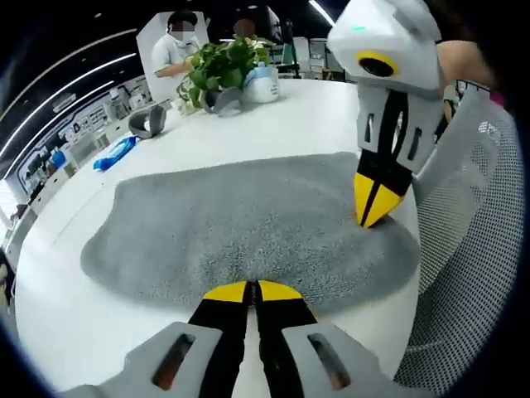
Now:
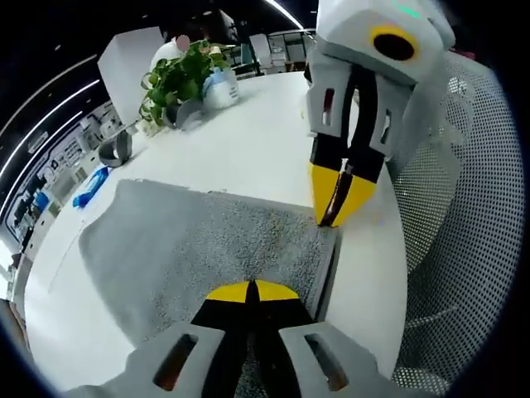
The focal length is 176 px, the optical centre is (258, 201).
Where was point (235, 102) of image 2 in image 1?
[275, 99]
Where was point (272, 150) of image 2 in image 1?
[310, 152]
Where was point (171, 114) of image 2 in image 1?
[209, 99]
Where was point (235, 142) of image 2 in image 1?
[274, 137]
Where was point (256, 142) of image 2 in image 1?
[295, 141]
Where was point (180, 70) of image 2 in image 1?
[225, 57]
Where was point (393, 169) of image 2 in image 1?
[418, 191]
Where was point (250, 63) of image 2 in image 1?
[290, 64]
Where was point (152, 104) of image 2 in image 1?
[192, 86]
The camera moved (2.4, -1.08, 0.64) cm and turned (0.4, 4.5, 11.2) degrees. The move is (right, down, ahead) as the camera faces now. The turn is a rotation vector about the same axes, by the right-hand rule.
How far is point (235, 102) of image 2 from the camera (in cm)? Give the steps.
Same point in image 1: (275, 99)
Lens distortion: too large to triangulate
Estimated depth ≈ 55.7 cm
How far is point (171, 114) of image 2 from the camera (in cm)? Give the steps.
Same point in image 1: (209, 99)
Lens distortion: too large to triangulate
Estimated depth ≈ 50.6 cm
